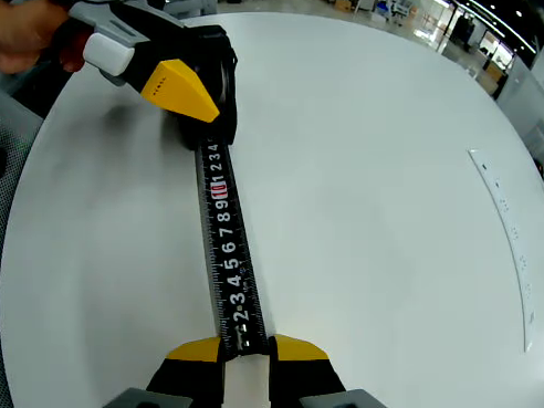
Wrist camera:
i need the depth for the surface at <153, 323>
I'd say 4.6 in.

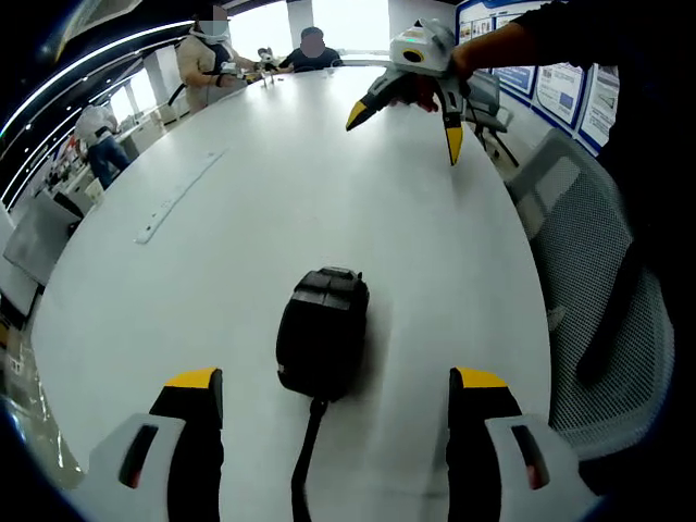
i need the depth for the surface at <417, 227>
I'd say 10.5 in.

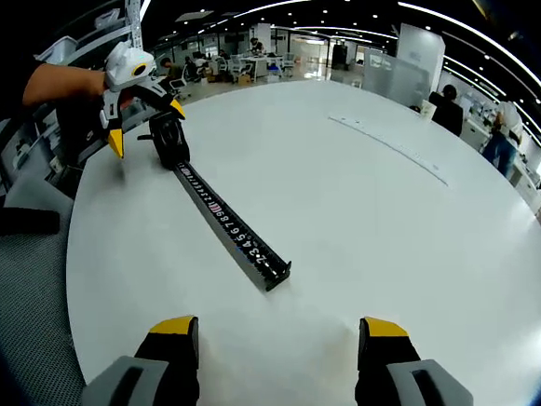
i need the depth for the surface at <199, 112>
I'd say 18.8 in.

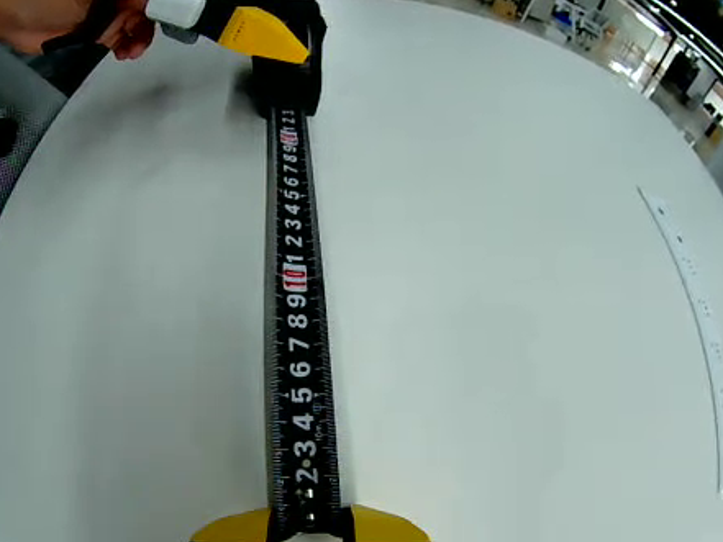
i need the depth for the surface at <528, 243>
I'd say 7.6 in.

